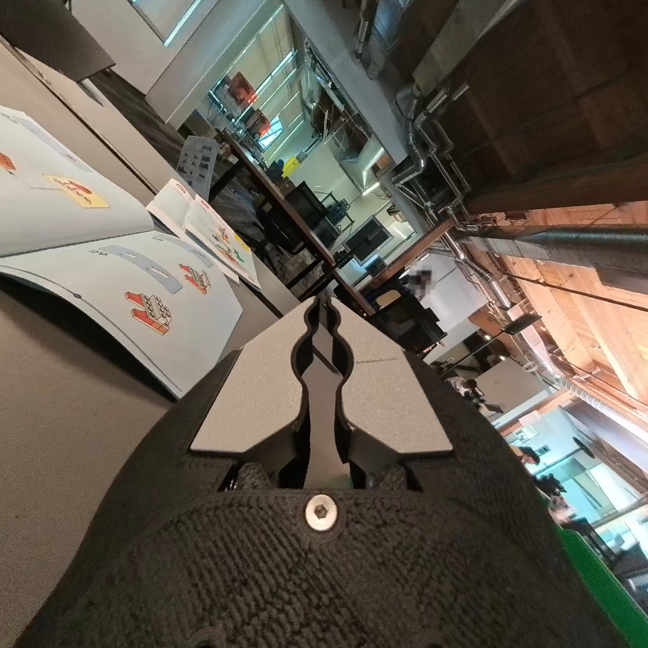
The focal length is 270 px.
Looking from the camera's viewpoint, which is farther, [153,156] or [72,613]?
[153,156]

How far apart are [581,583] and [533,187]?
434.2 cm

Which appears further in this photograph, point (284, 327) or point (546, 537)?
point (284, 327)

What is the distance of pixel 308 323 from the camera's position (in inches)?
4.41

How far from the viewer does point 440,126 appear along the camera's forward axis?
13.260 feet

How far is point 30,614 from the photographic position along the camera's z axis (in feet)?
0.251

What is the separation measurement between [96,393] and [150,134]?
4105 mm

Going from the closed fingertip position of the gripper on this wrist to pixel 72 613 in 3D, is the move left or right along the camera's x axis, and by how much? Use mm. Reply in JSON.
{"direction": "left", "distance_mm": 38}

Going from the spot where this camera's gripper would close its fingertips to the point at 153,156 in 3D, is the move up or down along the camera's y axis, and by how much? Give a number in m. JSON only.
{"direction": "up", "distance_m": 0.255}

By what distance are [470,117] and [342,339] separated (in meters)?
4.731

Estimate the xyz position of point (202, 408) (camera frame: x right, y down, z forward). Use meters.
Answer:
(-0.033, 0.023, 0.075)

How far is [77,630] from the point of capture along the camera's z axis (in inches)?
1.50

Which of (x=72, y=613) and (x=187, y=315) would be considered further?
(x=187, y=315)

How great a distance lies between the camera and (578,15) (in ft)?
6.816

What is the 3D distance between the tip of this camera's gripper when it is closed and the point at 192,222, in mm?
293

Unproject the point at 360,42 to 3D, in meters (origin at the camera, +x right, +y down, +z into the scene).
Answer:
(0.477, -3.667, 3.544)

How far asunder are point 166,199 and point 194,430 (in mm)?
370

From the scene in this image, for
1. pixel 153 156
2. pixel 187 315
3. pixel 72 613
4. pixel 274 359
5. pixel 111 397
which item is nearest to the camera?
pixel 72 613

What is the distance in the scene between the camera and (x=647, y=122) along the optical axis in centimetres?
230.8

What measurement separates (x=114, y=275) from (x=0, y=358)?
0.074 m

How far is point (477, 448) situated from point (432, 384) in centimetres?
2.1

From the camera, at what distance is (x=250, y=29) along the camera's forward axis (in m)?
3.967

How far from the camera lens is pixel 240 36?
3.939 m

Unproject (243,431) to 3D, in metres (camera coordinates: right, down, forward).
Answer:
(-0.020, 0.027, 0.069)

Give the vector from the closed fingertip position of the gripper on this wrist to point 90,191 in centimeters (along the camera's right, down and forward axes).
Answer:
(-18.4, -9.2, 6.2)

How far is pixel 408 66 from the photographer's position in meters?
3.785

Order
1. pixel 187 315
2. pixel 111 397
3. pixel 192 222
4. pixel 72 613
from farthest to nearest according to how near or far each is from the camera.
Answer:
pixel 192 222 > pixel 187 315 > pixel 111 397 > pixel 72 613
